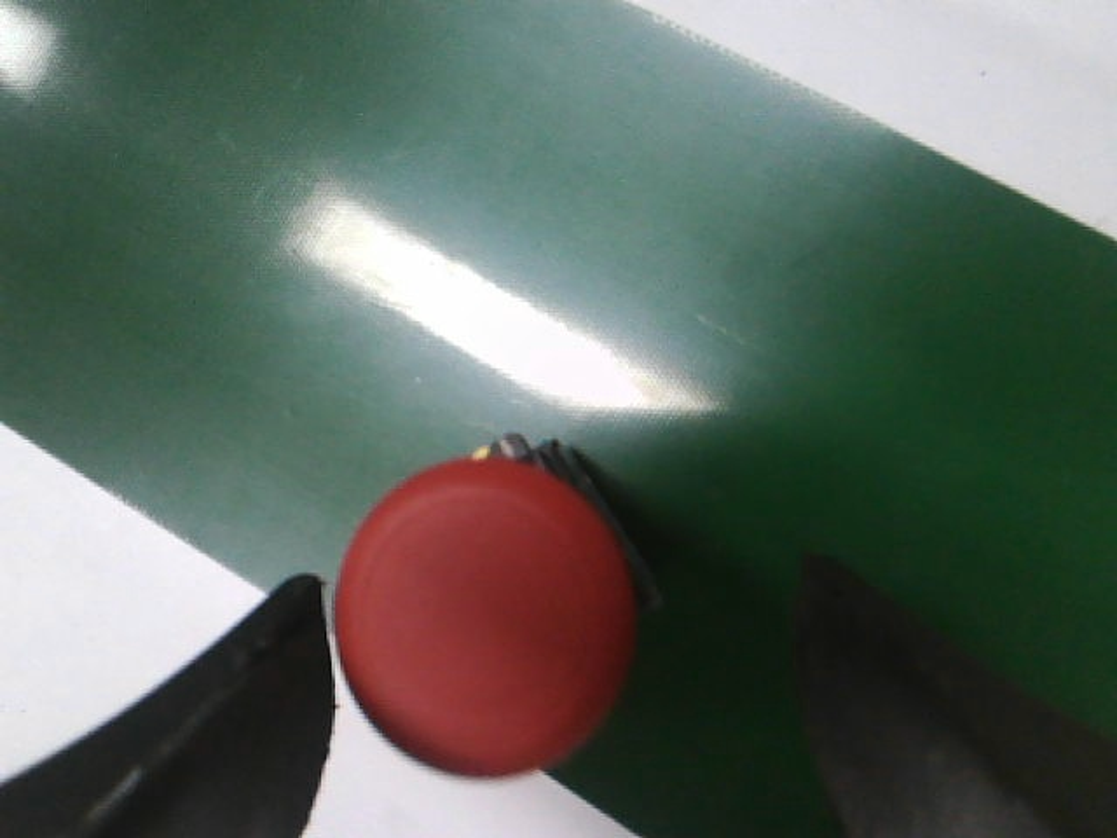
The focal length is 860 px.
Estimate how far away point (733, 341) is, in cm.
17.9
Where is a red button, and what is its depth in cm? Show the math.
Location: (486, 603)
Endpoints: (485, 461), (485, 774)
Size in the image = 774 − 461 = 313 px
Real size ≈ 3.6 cm
Distance from the camera = focal length × real size ÷ size in the image = 860 × 3.6 ÷ 313 = 9.9 cm
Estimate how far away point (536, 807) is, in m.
0.25
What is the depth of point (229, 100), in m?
0.20
